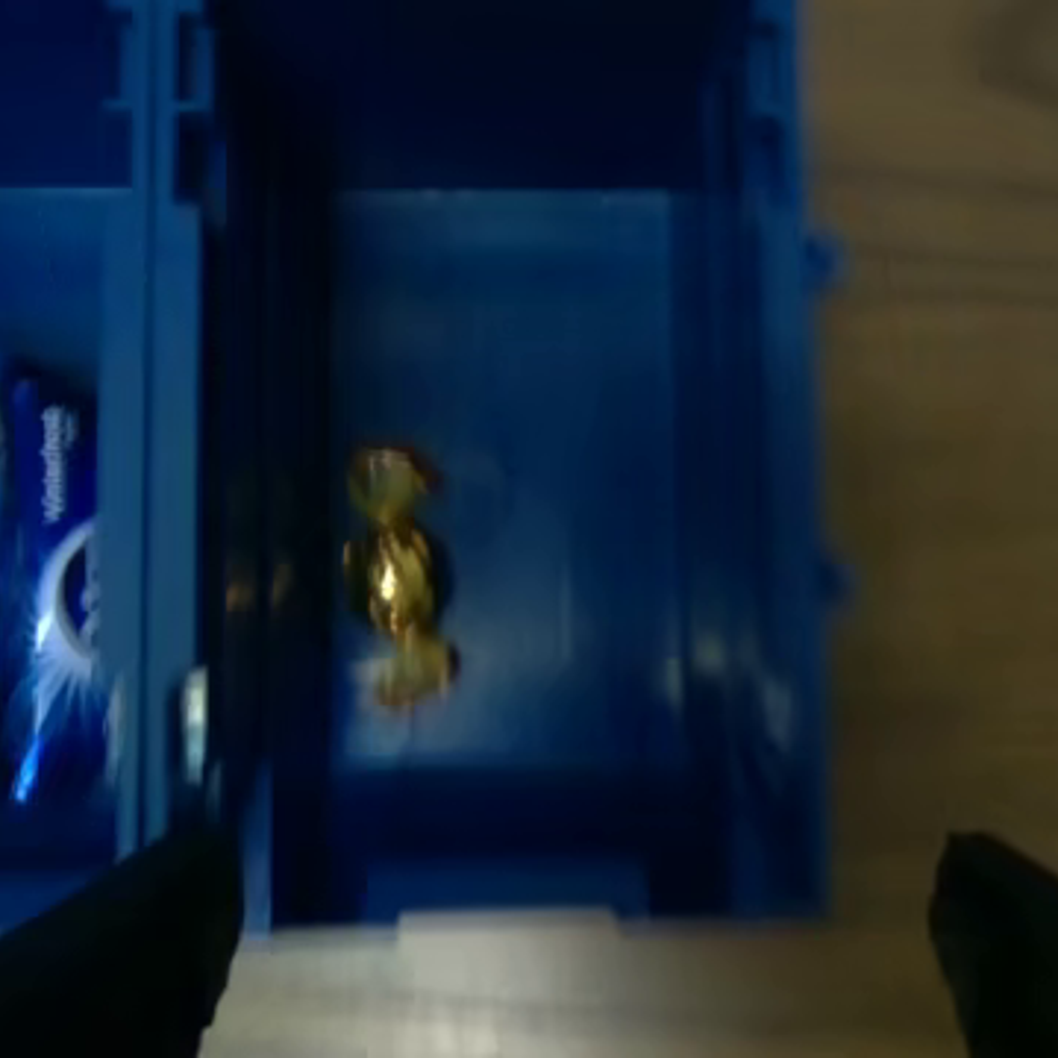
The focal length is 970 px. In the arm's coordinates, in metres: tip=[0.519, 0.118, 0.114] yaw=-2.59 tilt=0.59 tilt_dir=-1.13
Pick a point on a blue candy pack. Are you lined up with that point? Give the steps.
Blue candy pack: at (57, 706)
Going straight down, the gripper lands at: (559, 718)
Gap right in the image ≈ -0.097 m
Gap up in the image ≈ 0.002 m
Image right, in the arm's axes = (cos(yaw), sin(yaw)) = (cos(-2.59), sin(-2.59)) = (-0.852, -0.524)
Image up, in the arm's axes = (-sin(yaw), cos(yaw)) = (0.524, -0.852)
Move = gap right × image right + gap up × image up = -0.097 × (-0.852, -0.524) + 0.002 × (0.524, -0.852) = (0.084, 0.049) m
New position = tip + move = (0.519, 0.118) + (0.084, 0.049) = (0.603, 0.167) m
Length of the move = √(0.084² + 0.049²) = 0.097 m
Lined up (within 0.02 m)? 0.097 ≥ 0.02, so no
